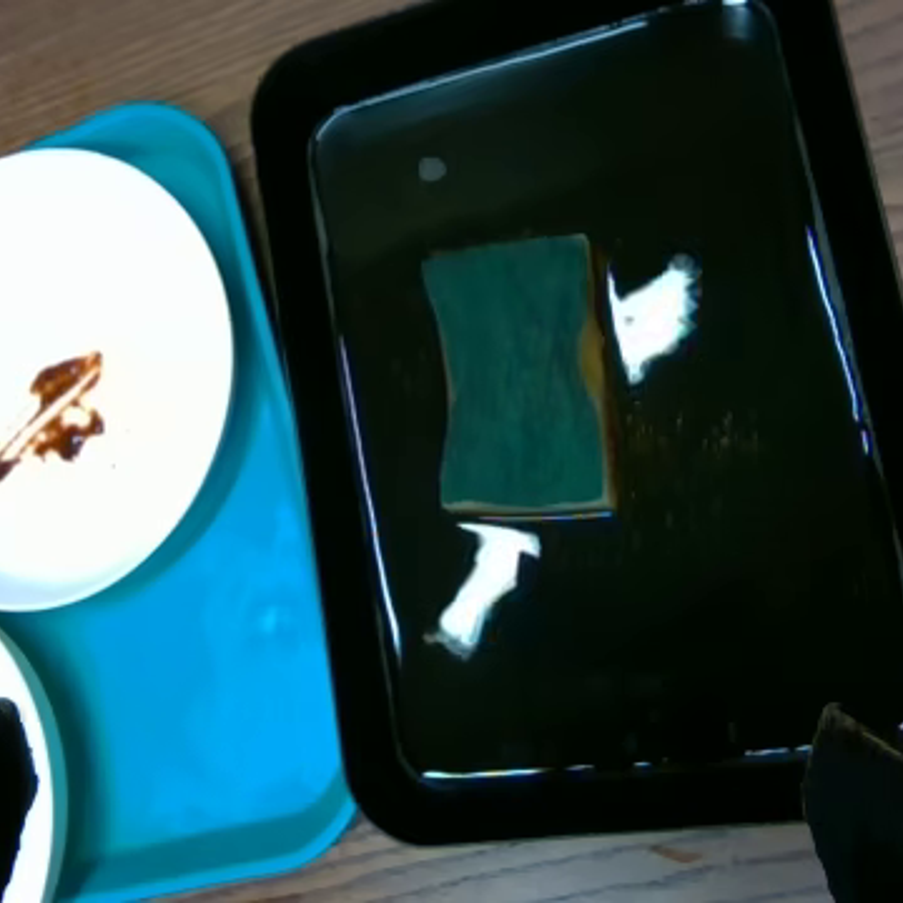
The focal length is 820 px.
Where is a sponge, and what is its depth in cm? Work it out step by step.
Location: (520, 377)
Edges: (504, 243), (525, 510)
Size in the image = √((525 − 504)² + (510 − 243)²) = 268 px
Real size ≈ 9.0 cm
Distance = focal length × real size ÷ size in the image = 820 × 9.0 ÷ 268 = 27.5 cm
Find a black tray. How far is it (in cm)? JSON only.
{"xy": [748, 603], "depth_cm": 26.2}
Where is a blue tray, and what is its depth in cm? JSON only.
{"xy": [199, 655], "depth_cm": 31.5}
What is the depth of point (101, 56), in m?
0.35
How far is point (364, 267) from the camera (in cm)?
30.6
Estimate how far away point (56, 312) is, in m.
0.34
